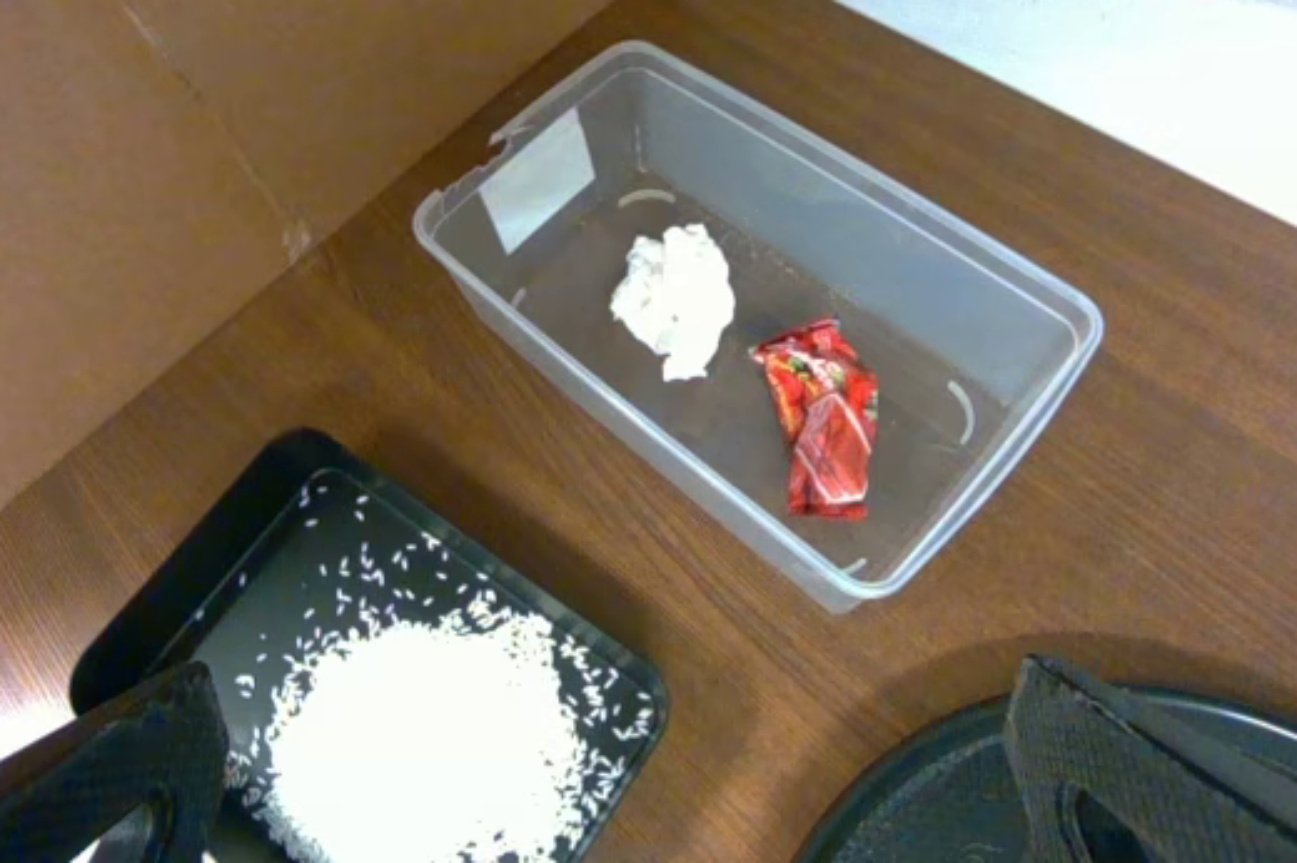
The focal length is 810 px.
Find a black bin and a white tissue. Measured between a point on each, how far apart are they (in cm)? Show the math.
Black bin: pixel (160, 639), depth ≈ 43.7 cm
White tissue: pixel (674, 295), depth ≈ 48.3 cm
Offset across the image ≈ 34.2 cm
Depth offset = 48.3 - 43.7 = 4.6 cm
Straight-line distance = √(offset across the image² + depth offset²) = √(34.2² + 4.6²) = 34.5 cm
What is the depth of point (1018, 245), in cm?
50.8
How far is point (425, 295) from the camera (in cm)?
54.0
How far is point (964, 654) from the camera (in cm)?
40.6
